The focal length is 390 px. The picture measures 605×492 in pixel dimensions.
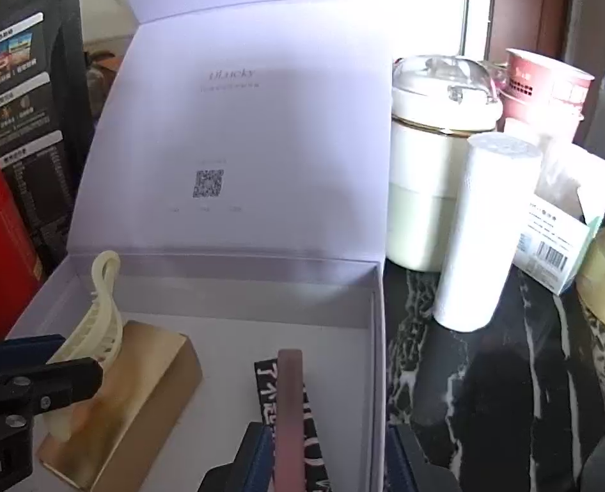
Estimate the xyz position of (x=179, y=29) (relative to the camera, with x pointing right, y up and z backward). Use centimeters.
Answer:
(-10.7, 19.3, -29.6)

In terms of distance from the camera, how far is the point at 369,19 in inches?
10.60

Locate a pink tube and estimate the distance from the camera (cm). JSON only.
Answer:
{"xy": [290, 469], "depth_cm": 14.7}

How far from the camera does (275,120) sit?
25.2 cm

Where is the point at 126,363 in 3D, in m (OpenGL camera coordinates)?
(-0.096, -0.059, -0.190)

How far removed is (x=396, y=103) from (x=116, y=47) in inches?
17.95

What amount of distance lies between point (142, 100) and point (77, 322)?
174 mm

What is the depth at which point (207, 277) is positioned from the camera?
249 mm

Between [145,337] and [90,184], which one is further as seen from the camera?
[90,184]

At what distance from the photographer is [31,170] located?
0.252 m

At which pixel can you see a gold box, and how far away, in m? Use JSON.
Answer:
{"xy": [127, 409], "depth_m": 0.167}

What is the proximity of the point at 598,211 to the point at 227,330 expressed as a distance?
0.298 metres

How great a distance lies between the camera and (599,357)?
0.224 m

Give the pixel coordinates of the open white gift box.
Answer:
(370, 380)

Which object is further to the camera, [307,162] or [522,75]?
[522,75]

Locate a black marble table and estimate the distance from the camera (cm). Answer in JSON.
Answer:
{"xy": [517, 380], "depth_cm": 21.6}

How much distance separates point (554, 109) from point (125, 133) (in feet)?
1.151

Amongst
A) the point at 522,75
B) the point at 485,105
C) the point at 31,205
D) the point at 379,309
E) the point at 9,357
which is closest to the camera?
the point at 9,357

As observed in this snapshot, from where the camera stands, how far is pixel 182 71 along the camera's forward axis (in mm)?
279

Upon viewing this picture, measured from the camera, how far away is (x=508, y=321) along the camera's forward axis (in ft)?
0.851

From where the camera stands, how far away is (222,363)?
0.234 meters
